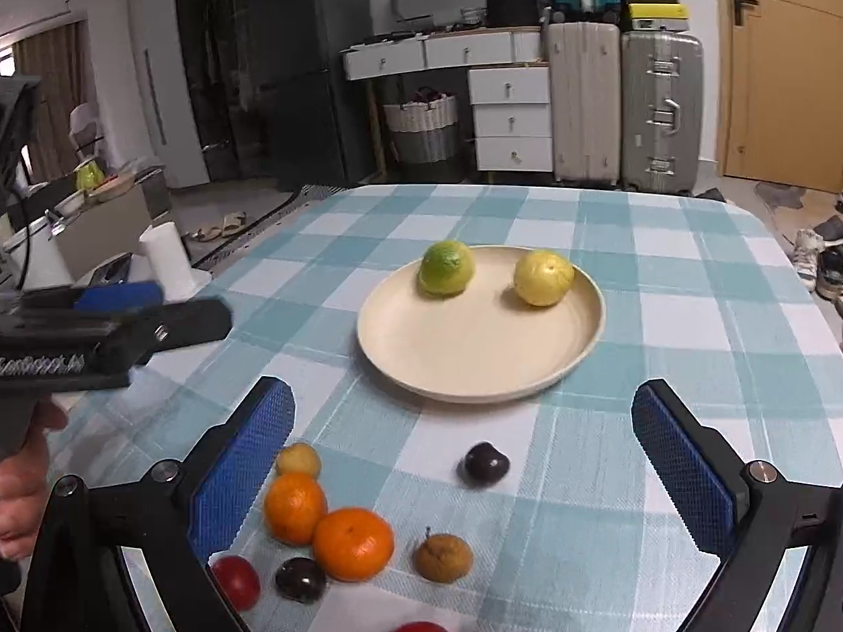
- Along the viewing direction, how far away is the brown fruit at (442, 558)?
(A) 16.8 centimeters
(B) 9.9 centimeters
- (A)
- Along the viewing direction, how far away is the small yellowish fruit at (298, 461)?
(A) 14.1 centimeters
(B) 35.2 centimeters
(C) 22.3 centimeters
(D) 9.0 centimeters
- (C)
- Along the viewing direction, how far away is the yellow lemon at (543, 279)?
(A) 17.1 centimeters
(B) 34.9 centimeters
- (B)
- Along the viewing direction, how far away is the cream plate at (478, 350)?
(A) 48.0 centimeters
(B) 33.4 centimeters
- (B)
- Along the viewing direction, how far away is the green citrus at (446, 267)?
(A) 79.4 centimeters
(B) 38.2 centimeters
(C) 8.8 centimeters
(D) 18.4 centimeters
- (B)
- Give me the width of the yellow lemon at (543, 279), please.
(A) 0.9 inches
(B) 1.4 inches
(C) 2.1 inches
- (C)
